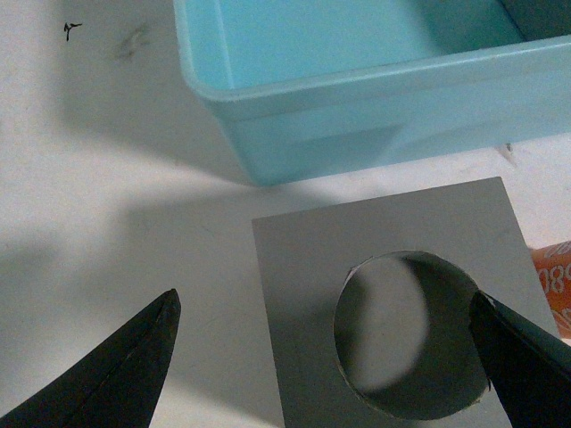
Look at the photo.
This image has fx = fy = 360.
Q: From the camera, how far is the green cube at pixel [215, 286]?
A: no green cube in view
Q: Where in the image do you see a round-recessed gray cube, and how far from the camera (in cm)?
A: [304, 267], 11.3 centimeters
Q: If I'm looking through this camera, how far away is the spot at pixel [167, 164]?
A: 21.1 centimeters
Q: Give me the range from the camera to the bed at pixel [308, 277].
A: can't see any bed
